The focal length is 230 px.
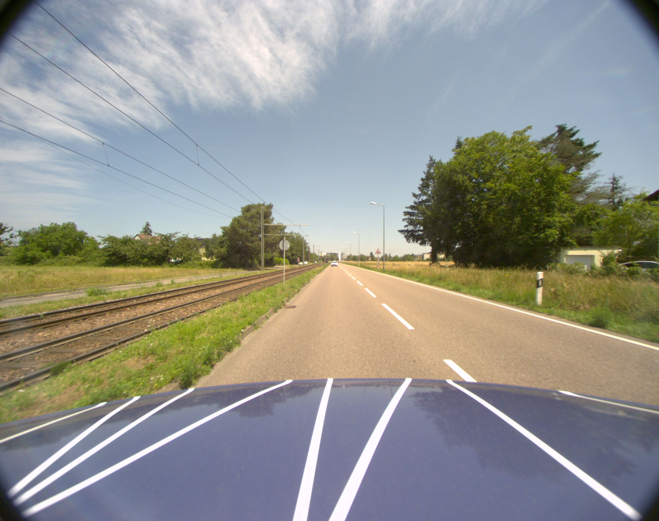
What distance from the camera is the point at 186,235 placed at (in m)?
50.7

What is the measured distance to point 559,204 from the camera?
70.9 ft

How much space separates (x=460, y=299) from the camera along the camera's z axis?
30.1ft

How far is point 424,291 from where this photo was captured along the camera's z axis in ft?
38.1

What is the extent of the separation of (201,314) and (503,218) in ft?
96.1

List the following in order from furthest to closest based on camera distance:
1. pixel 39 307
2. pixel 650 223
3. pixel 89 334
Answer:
pixel 650 223, pixel 39 307, pixel 89 334

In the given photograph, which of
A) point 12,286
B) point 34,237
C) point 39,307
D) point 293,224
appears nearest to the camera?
point 39,307

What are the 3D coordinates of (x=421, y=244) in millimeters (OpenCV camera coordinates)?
(19449, -3885, 49570)

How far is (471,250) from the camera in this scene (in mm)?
29207

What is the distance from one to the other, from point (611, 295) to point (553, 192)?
23.4m

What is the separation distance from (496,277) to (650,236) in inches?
865

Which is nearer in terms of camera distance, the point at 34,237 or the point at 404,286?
the point at 404,286

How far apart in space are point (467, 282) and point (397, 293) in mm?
4379

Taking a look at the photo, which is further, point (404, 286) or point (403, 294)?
point (404, 286)

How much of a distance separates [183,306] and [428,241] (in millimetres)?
41575

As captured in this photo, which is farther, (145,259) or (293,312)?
(145,259)

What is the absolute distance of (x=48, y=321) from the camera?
765 cm

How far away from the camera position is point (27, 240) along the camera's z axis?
54.4 meters

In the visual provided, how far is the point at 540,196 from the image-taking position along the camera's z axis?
64.1ft

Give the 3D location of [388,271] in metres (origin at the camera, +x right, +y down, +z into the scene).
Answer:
(6.83, 1.03, 27.57)

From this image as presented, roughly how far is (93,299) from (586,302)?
18796 millimetres

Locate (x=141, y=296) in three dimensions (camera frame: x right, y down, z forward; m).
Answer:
(-10.19, 1.78, 12.50)

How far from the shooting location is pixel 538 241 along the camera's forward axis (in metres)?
20.0
